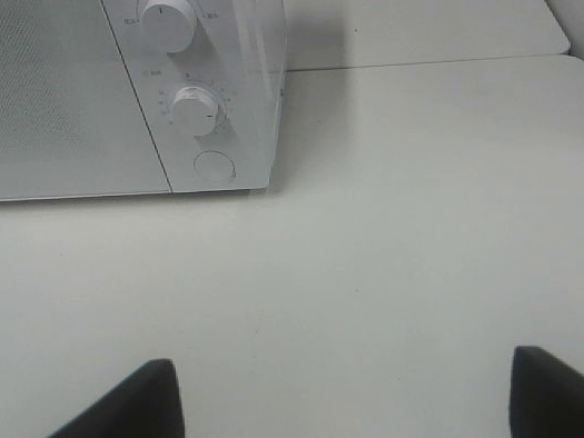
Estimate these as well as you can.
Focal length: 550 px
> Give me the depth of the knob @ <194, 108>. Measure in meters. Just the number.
0.441
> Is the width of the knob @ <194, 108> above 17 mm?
Yes
